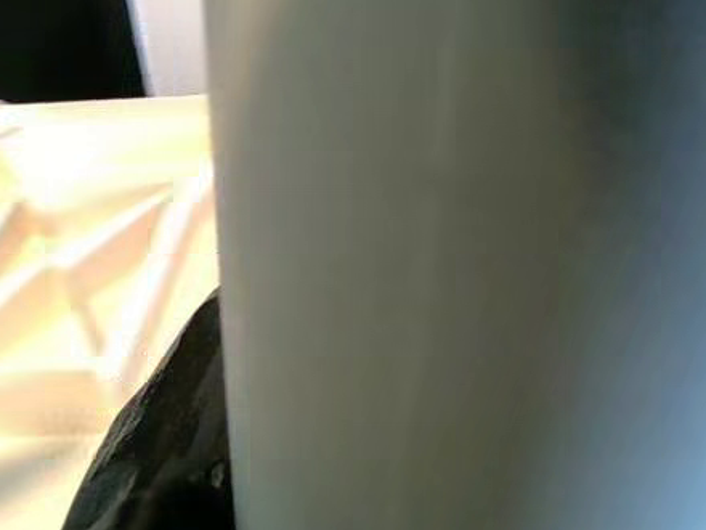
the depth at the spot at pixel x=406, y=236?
~4.7cm
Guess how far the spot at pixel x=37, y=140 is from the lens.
~43.9cm
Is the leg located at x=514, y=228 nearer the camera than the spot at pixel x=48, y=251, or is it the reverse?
the leg located at x=514, y=228
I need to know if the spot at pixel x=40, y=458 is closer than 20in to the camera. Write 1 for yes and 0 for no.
1
